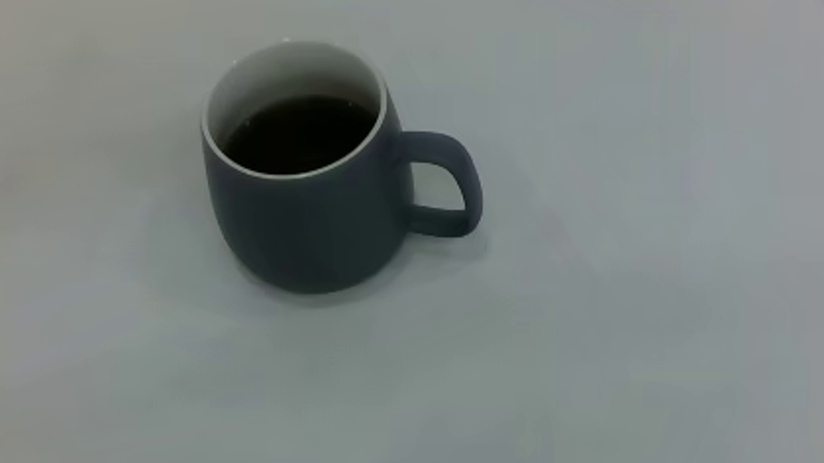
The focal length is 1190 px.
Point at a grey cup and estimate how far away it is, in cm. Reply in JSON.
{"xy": [314, 203], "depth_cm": 51.0}
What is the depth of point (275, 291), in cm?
57.0
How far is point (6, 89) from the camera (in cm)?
64.6
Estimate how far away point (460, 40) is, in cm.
64.5
